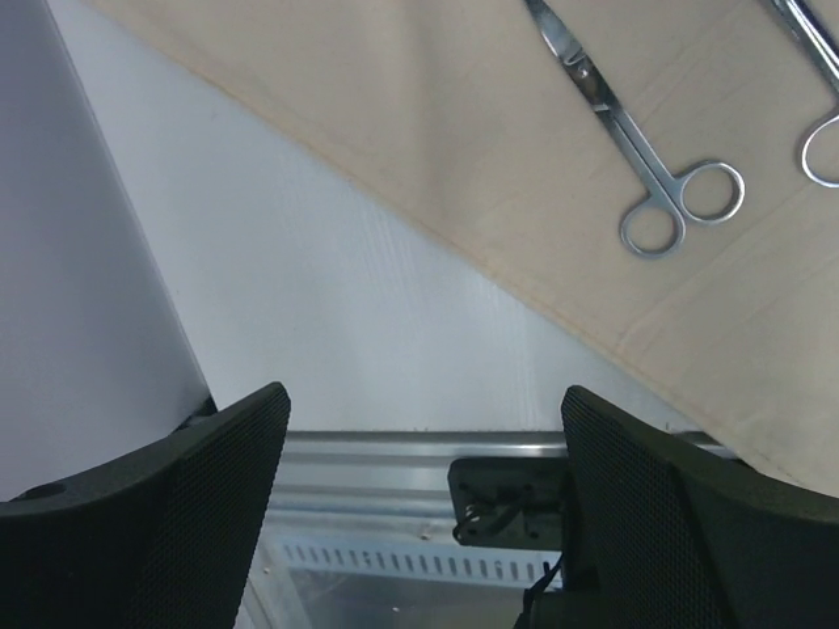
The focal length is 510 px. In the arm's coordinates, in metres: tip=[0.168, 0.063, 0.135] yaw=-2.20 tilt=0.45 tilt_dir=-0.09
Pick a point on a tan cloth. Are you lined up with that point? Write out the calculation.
Tan cloth: pixel (438, 101)
Spot straight below the gripper: (485, 251)
Error right in the image: about -0.025 m
Error up in the image: about 0.068 m
Image right, in the arm's axes = (cos(yaw), sin(yaw)) = (cos(-2.20), sin(-2.20)) = (-0.589, -0.808)
Image up, in the arm's axes = (-sin(yaw), cos(yaw)) = (0.808, -0.589)
Move = error right * image right + error up * image up = -0.025 * (-0.589, -0.808) + 0.068 * (0.808, -0.589) = (0.070, -0.020) m
New position = tip + move = (0.168, 0.063) + (0.070, -0.020) = (0.238, 0.043) m
Distance to move = sqrt(0.070^2 + (-0.020)^2) = 0.073 m
Lined up (within 0.02 m)? 0.073 >= 0.02, so no
